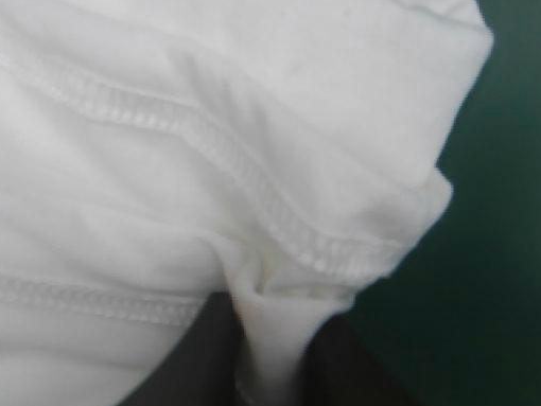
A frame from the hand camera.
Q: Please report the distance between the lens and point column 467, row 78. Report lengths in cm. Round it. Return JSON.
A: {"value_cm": 11}
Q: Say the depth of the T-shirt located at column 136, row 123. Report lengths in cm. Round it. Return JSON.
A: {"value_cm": 12}
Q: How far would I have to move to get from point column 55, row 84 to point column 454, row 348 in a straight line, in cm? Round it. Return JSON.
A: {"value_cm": 11}
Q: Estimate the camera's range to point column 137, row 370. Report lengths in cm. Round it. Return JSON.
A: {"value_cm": 13}
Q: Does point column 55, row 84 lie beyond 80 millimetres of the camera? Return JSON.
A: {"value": true}
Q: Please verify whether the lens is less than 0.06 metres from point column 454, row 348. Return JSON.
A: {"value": false}
